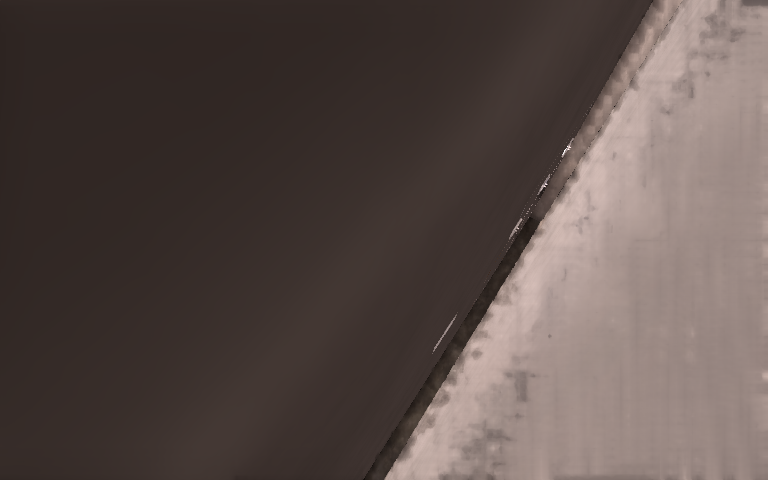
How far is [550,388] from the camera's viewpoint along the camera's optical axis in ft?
0.360

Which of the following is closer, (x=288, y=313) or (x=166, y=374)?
(x=166, y=374)

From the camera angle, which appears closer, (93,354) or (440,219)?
(93,354)

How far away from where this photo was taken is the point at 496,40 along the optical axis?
17.2 centimetres

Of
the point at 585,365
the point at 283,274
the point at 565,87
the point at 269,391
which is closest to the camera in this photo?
the point at 585,365

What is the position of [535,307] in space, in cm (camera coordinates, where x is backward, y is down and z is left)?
(-24.6, 5.4, -12.1)

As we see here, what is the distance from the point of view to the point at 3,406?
6.2 centimetres

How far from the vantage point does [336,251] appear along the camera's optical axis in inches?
5.65

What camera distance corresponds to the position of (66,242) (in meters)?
0.057

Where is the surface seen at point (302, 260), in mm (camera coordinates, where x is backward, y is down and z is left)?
(-124, 8, 33)

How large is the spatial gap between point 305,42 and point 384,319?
242 mm

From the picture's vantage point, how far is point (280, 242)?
0.107 meters

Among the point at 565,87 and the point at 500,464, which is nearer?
the point at 500,464

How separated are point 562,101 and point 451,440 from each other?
567 millimetres

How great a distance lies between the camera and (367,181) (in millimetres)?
134

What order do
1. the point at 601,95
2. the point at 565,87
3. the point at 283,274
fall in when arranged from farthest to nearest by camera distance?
1. the point at 601,95
2. the point at 565,87
3. the point at 283,274

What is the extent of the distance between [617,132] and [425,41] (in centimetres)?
51.8

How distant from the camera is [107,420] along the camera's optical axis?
85 mm

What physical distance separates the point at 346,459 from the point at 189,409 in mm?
614

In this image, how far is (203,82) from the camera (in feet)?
0.204

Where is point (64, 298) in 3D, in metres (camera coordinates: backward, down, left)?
(-0.061, 0.012, 0.064)

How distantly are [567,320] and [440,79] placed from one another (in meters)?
0.124

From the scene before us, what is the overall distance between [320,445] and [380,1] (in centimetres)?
38.8
